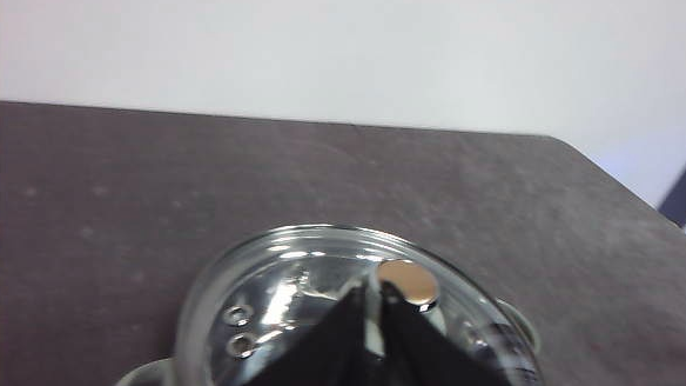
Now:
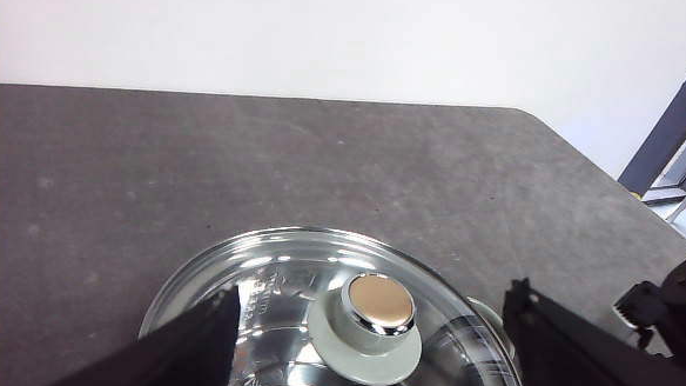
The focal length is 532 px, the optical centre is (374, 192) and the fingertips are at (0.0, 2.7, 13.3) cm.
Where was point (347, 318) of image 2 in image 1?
[374, 298]
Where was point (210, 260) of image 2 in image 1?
[248, 252]
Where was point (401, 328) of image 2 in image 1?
[424, 307]
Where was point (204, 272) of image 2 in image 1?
[242, 262]
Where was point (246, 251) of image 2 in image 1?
[280, 245]
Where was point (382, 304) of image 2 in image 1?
[407, 285]
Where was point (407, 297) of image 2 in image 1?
[431, 280]
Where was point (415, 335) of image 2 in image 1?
[438, 319]
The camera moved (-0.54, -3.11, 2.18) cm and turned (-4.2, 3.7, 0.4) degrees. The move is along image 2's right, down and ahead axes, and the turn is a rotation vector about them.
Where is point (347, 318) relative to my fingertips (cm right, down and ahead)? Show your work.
In image 1: (374, 298)
Lens distortion: small
Corrected for the turn = (374, 298) rotated by (4.2, -3.7, -0.4) degrees = (340, 258)
Parallax in y = 258 - 318 = -60 px
Pixels from centre = 258 - 192 = 66 px
Depth = (focal length * move down - pixels from centre * move ahead) / parallax = (532 * (-3.11) - 66 * 2.18) / (-60) = (-1654.52 - 143.88) / (-60) = -1798.4 / (-60) = 30.0 cm
Right of the camera = (x - centre x) * depth / focal length = (347 - 374) * 30.0 / 532 = -1.5 cm
Down from the camera = (y - centre y) * depth / focal length = (318 - 192) * 30.0 / 532 = 7.1 cm
Offset = (right, down, depth) - fingertips = (-1.5, 7.1, 30.0) - (0.0, 2.7, 13.3) = (-1.5, 4.4, 16.7) cm
Between the fingers? no
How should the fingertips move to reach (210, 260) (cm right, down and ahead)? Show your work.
In image 1: (248, 252)
Lens distortion: small
Corrected for the turn = (248, 252) rotated by (4.2, -3.7, -0.4) degrees = (212, 214)
Parallax in y = 214 - 260 = -46 px
Pixels from centre = 214 - 192 = 22 px
Depth = (focal length * move down - pixels from centre * move ahead) / parallax = (532 * (-3.11) - 22 * 2.18) / (-46) = (-1654.52 - 47.96) / (-46) = -1702.48 / (-46) = 37.0 cm
Right of the camera = (x - centre x) * depth / focal length = (210 - 374) * 37.0 / 532 = -11.4 cm
Down from the camera = (y - centre y) * depth / focal length = (260 - 192) * 37.0 / 532 = 4.7 cm
Offset = (right, down, depth) - fingertips = (-11.4, 4.7, 37.0) - (0.0, 2.7, 13.3) = (-11.4, 2.0, 23.7) cm
Between the fingers? no
